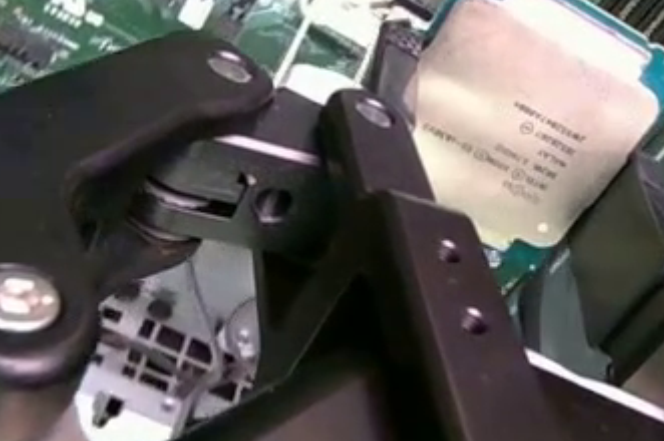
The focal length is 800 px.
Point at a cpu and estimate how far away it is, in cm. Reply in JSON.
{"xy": [548, 109], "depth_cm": 14.4}
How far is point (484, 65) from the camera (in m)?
0.141
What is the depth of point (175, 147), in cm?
9.7
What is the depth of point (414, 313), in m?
0.078
